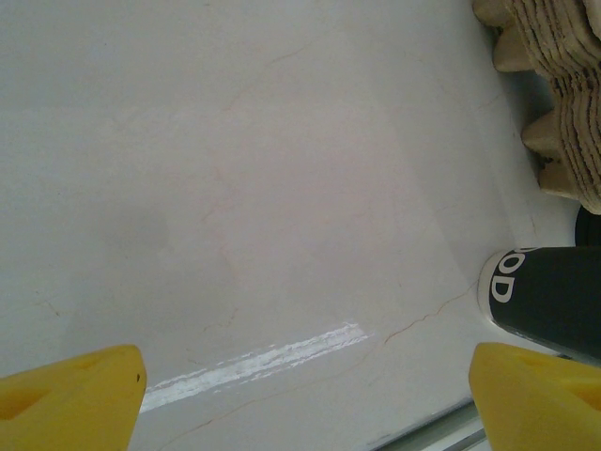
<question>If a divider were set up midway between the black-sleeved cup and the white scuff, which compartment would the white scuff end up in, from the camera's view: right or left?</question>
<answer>Left.</answer>
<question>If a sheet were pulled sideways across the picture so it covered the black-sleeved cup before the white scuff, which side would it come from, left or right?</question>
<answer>Right.</answer>
